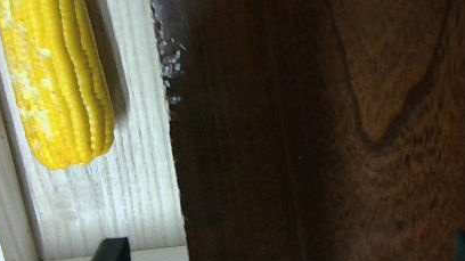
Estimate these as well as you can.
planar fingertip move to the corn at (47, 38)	left by 4.8 inches, up by 2.1 inches
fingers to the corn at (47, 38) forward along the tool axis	5.2 inches
